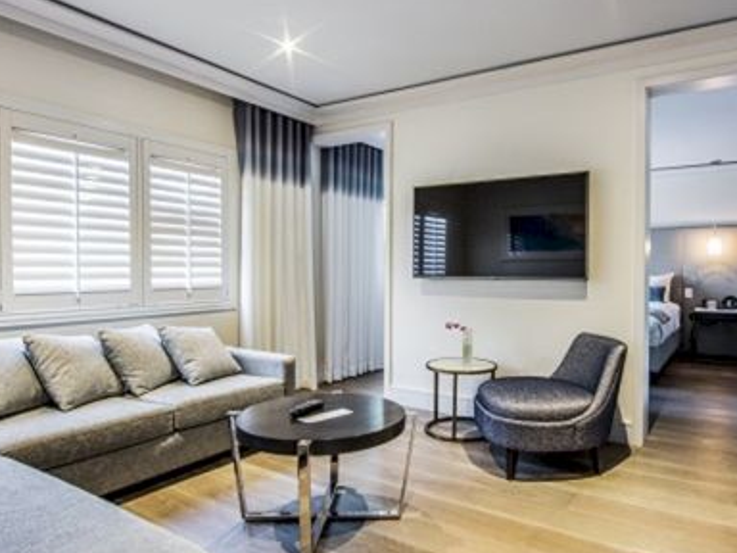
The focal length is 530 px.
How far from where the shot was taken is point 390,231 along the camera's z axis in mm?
4721

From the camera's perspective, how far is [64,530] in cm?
157

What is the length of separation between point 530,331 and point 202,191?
9.13 feet

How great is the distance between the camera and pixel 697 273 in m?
7.22

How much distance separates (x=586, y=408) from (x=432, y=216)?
200cm

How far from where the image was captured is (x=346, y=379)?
575 cm

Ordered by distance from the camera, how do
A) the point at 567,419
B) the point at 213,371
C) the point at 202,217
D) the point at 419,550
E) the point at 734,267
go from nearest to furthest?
the point at 419,550
the point at 567,419
the point at 213,371
the point at 202,217
the point at 734,267

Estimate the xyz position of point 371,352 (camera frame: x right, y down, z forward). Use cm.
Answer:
(4, 88, 617)

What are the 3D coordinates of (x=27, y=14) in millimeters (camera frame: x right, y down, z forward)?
(-1914, -1477, 3113)

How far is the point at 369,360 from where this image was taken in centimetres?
614

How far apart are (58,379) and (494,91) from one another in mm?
3514

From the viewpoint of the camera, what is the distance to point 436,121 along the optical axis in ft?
14.6

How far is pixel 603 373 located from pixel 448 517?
131 cm

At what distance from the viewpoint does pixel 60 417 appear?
2.72 meters

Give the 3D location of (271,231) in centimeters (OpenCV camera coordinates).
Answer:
(-85, -40, 475)

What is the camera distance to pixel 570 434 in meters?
2.97

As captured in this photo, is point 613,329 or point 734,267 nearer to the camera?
point 613,329

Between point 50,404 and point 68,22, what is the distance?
86.4 inches

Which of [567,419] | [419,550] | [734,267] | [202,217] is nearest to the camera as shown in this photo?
[419,550]

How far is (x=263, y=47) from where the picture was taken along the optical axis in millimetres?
3651

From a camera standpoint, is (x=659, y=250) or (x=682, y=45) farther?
(x=659, y=250)

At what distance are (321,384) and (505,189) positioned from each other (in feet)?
8.99

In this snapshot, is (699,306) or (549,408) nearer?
(549,408)
